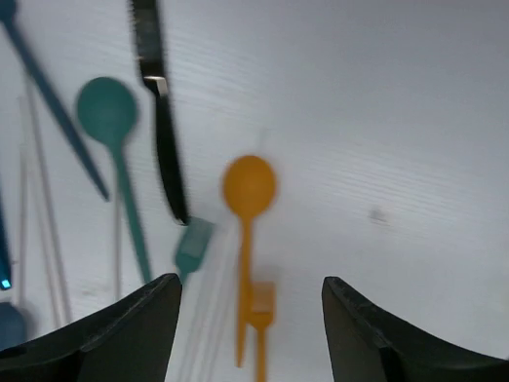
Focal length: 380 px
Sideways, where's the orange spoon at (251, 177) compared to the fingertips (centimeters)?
left: 0.6 cm
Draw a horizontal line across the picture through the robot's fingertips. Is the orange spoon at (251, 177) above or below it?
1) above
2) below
1) above
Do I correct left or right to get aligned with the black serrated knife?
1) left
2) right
1) left
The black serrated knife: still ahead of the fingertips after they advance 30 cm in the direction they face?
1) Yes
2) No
2) No
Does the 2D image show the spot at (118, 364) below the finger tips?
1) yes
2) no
1) yes
